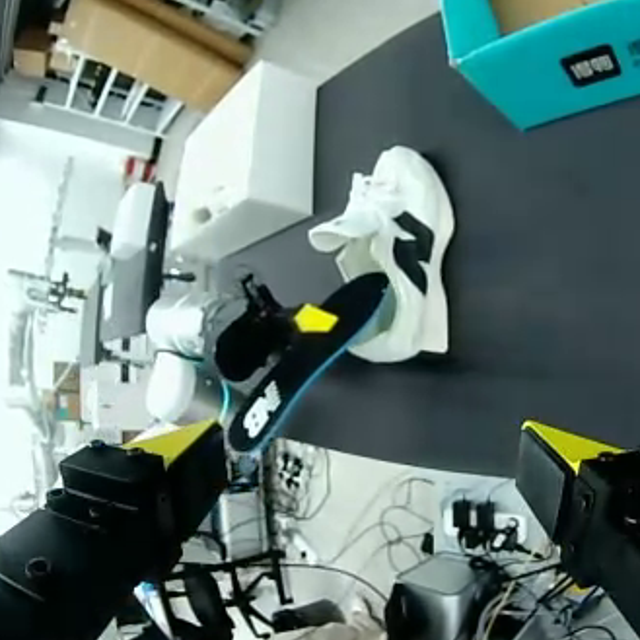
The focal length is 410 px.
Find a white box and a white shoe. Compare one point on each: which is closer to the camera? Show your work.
White box: at (248, 160), depth ≈ 65.2 cm
White shoe: at (395, 228), depth ≈ 48.3 cm
Comparison: 48.3 < 65.2
Answer: white shoe
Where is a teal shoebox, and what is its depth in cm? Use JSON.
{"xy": [563, 24], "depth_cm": 28.1}
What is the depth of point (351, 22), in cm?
224.6
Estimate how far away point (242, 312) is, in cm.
47.8
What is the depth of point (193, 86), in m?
3.365
